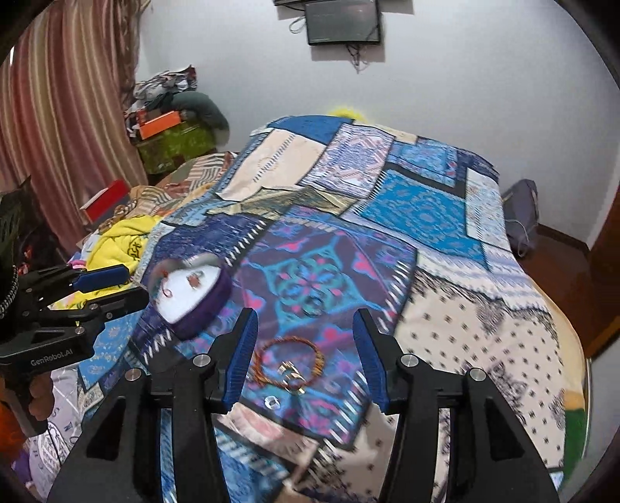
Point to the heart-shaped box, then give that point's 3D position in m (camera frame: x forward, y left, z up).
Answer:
(190,298), at (0.229, 0.117, -0.044)

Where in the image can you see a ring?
(194,279)

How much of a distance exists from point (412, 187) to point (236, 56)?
146.0 cm

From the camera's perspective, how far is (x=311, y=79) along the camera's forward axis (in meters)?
1.125

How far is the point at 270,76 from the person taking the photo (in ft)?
3.852

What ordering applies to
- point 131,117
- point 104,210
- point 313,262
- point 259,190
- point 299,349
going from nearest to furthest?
point 299,349
point 313,262
point 259,190
point 104,210
point 131,117

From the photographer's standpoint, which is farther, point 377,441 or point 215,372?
point 377,441

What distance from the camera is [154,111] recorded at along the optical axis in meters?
1.123

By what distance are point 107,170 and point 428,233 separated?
197.1cm

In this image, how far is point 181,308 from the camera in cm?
21.9

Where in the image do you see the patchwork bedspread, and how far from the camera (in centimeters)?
[426, 217], 44.6 centimeters

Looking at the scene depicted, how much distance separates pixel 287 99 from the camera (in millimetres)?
1263

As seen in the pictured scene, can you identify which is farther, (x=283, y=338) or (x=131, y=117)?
(x=131, y=117)

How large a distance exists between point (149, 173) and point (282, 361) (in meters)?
1.875

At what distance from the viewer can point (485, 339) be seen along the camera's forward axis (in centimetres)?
19.1

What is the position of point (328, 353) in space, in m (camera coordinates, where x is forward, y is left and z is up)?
(0.212, -0.024, -0.092)

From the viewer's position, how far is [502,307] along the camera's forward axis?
0.205 m

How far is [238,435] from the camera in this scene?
15.7 centimetres

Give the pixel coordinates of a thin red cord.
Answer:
(167,288)

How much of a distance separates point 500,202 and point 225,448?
2.412ft

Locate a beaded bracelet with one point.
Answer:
(289, 362)

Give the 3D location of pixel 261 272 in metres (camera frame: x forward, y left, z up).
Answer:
(0.279, 0.048, -0.019)

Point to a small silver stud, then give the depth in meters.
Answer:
(272, 403), 0.181 meters
